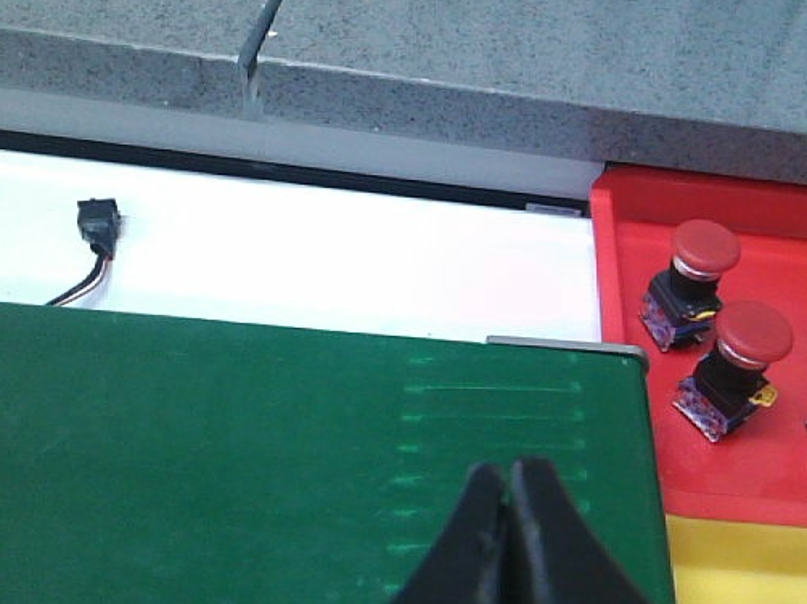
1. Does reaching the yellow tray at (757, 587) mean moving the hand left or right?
For the yellow tray at (757, 587), it's right.
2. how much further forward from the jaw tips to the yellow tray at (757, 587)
0.211 m ahead.
